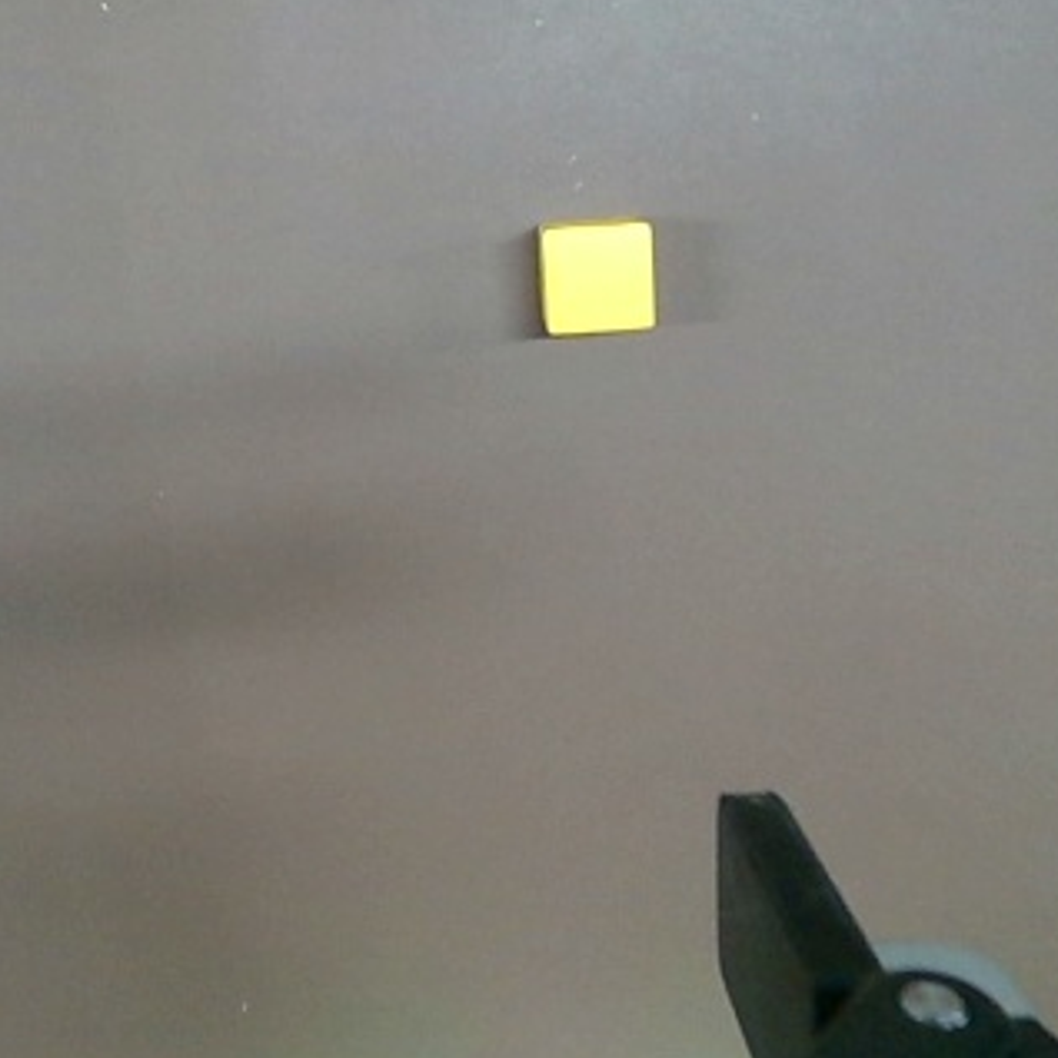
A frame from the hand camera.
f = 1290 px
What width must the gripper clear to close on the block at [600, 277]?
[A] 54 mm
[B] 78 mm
A
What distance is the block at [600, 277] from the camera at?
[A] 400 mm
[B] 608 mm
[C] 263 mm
B
